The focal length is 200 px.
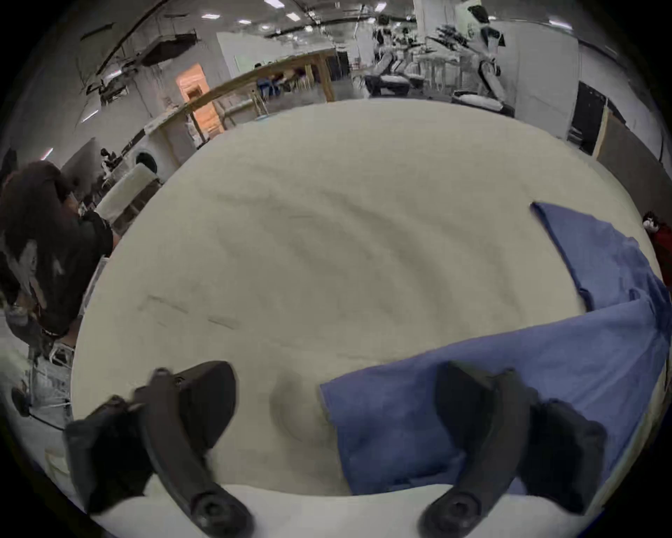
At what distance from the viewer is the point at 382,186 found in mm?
205

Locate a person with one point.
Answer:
(42, 248)

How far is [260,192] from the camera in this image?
0.796ft

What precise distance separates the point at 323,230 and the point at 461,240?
123 mm

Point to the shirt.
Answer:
(545, 365)

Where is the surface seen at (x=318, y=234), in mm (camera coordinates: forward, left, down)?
(178, 16, -32)

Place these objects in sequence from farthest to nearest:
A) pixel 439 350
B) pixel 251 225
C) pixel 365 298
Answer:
pixel 251 225 → pixel 365 298 → pixel 439 350

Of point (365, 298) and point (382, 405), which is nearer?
point (382, 405)

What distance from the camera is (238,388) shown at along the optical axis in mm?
110

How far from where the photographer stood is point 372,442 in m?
0.073

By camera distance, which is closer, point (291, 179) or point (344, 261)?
point (344, 261)

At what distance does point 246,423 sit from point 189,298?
0.133m

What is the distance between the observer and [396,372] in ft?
0.317

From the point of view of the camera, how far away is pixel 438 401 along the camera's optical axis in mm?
75

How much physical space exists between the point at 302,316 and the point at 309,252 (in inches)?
2.27

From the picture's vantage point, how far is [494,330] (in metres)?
0.104

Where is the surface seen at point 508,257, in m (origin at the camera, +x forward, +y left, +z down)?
(0.131, -0.150, -0.011)

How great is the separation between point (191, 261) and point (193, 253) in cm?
1.4

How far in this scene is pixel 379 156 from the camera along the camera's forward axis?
0.815ft
